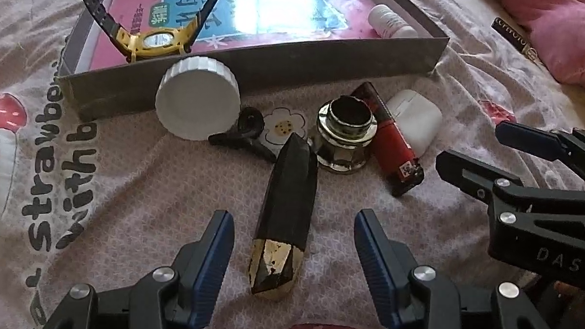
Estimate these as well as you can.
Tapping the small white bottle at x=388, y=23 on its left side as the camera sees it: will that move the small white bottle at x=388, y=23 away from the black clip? yes
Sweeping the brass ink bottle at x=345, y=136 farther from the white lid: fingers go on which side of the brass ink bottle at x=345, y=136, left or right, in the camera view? left
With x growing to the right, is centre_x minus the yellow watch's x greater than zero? yes
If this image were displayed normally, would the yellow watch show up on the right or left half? left
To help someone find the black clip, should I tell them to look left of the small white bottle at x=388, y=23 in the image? yes
